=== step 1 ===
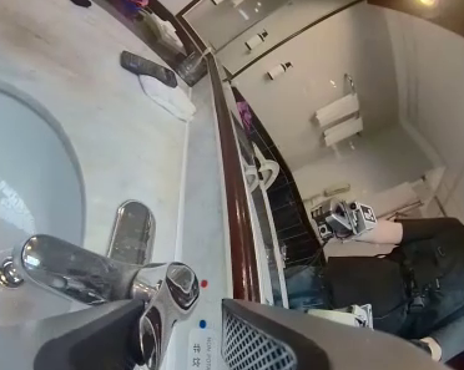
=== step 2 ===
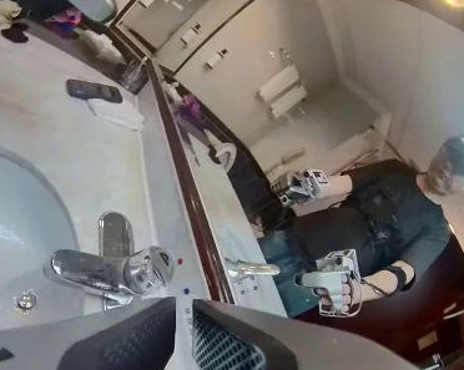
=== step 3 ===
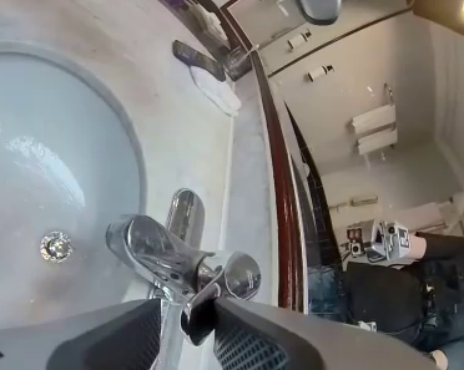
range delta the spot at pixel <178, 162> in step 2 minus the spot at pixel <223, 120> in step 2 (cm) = -132.6
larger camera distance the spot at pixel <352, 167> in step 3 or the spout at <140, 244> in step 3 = spot at pixel <352, 167> in step 3
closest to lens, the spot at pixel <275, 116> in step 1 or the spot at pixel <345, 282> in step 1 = spot at pixel <345, 282> in step 1
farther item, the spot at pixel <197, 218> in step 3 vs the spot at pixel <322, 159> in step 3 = spot at pixel <322, 159> in step 3
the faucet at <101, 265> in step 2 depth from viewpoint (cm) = 16.1
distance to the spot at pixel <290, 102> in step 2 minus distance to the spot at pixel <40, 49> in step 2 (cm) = 138.3
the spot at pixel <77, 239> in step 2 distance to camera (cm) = 21.7
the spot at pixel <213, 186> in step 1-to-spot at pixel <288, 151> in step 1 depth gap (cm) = 149.0
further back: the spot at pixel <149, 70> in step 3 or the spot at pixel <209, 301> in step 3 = spot at pixel <149, 70> in step 3
